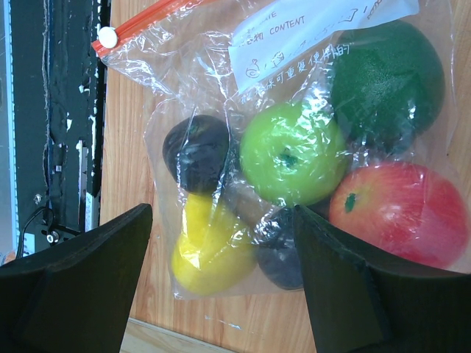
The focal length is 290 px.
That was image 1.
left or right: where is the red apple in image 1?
Right
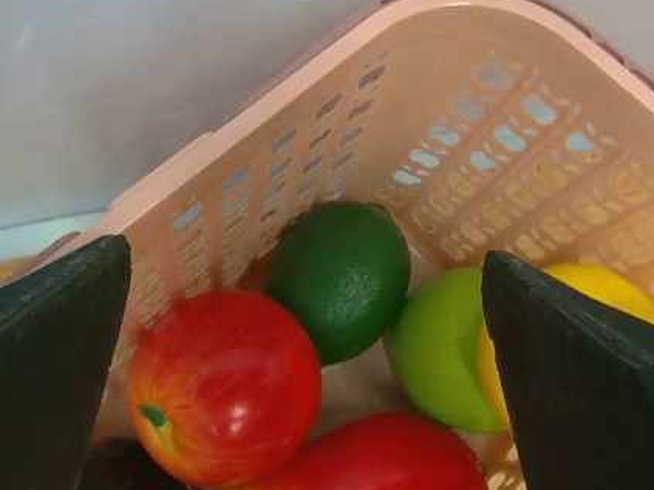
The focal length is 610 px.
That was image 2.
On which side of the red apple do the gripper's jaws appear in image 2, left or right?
Right
